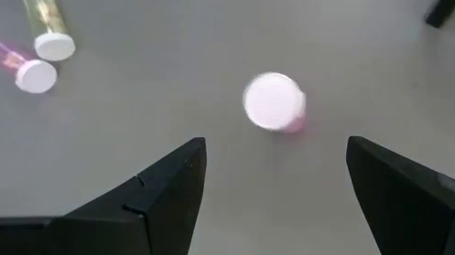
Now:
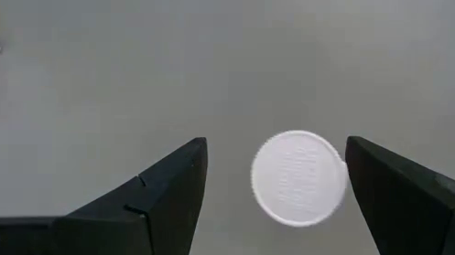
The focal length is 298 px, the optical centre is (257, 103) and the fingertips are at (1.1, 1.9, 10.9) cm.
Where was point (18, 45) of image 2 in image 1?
[91, 45]
